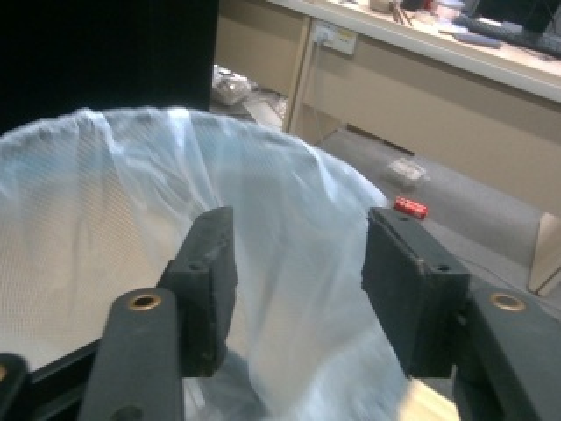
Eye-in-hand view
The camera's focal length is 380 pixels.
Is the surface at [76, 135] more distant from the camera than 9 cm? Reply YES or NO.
YES
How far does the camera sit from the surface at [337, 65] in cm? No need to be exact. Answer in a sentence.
Seen from the camera, the surface at [337, 65] lies at a depth of 147 cm.
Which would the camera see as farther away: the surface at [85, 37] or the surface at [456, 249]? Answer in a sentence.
Of the surface at [85, 37] and the surface at [456, 249], the more remote from the camera is the surface at [456, 249].
